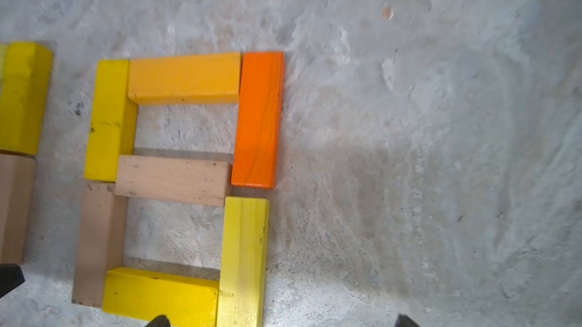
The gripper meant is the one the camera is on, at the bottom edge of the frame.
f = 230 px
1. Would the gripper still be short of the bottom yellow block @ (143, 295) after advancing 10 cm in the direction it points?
No.
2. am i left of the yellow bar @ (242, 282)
No.
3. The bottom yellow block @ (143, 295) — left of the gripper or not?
Yes.
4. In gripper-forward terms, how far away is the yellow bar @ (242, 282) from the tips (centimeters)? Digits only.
5.2
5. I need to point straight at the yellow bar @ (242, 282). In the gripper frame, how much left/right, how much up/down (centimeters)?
left by 2.6, down by 3.2
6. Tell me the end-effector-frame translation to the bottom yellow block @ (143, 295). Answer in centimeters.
left by 10.1, down by 4.9, forward by 5.6
